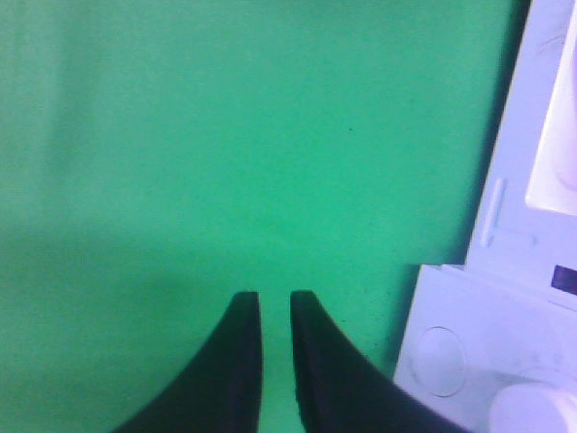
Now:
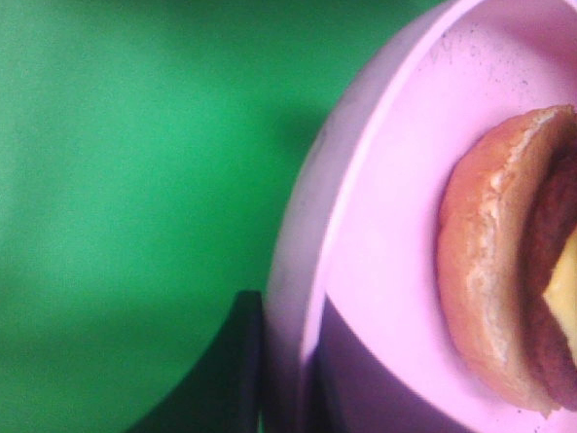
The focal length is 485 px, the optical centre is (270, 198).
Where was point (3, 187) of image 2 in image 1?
[60, 81]
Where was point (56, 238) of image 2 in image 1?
[113, 127]
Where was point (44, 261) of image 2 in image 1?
[104, 147]
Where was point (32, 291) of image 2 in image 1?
[98, 174]
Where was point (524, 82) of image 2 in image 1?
out of view
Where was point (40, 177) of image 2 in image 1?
[90, 71]
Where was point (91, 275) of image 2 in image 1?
[148, 161]
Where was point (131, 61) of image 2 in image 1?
out of view
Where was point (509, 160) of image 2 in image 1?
out of view
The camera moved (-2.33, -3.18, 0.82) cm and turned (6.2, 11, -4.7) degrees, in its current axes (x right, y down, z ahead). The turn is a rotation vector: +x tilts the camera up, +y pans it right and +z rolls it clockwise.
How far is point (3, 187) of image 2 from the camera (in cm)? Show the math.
In image 1: (60, 81)
Lens distortion: small
With the camera's turn undone = (60, 81) rotated by (-6.2, -11, 4.7) degrees = (-46, 104)
Parallax in y = 104 - 187 = -83 px
Pixels from centre = 104 - 198 = -94 px
Depth = (focal length * move down - pixels from centre * move ahead) / parallax = (485 * (-3.18) - (-94) * 0.82) / (-83) = (-1542.3 - (-77.08)) / (-83) = -1465.22 / (-83) = 17.7 cm
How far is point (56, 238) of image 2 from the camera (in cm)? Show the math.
In image 1: (113, 127)
Lens distortion: small
With the camera's turn undone = (113, 127) rotated by (-6.2, -11, 4.7) degrees = (9, 159)
Parallax in y = 159 - 238 = -79 px
Pixels from centre = 159 - 198 = -39 px
Depth = (focal length * move down - pixels from centre * move ahead) / parallax = (485 * (-3.18) - (-39) * 0.82) / (-79) = (-1542.3 - (-31.98)) / (-79) = -1510.32 / (-79) = 19.1 cm
